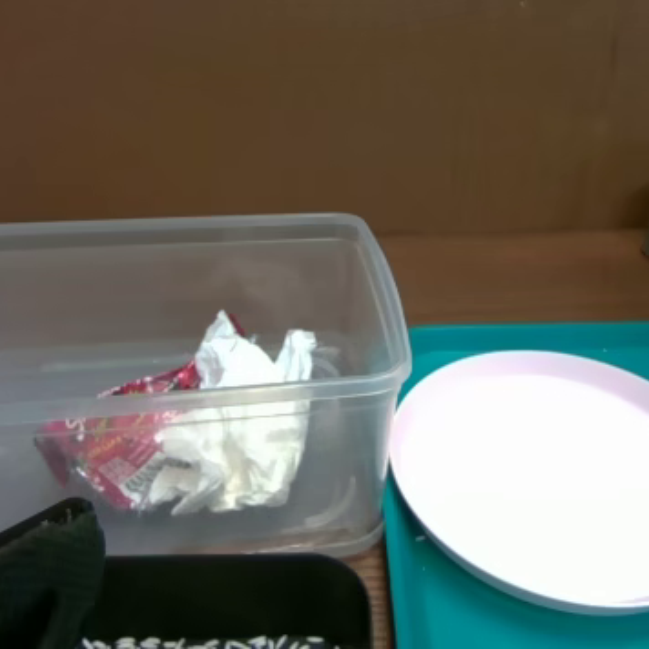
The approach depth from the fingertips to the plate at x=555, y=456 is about 19.7 cm.
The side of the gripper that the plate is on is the right.
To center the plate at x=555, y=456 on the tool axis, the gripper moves 9.5 cm to the right and 14.3 cm down.
